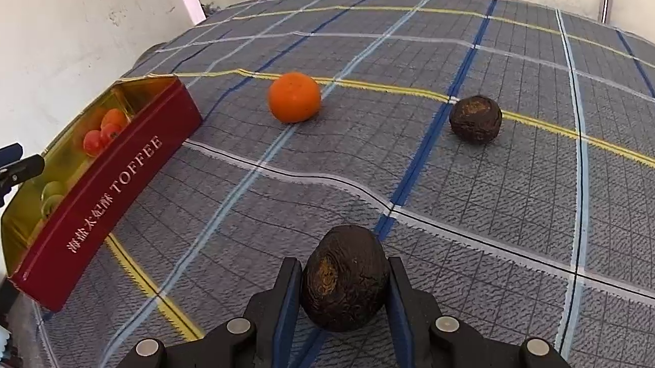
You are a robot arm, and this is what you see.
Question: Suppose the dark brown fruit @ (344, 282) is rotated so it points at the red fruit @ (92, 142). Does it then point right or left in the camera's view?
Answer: left

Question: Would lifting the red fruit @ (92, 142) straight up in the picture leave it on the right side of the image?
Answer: no

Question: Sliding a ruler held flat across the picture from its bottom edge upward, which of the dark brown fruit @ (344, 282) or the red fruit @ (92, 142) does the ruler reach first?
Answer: the dark brown fruit

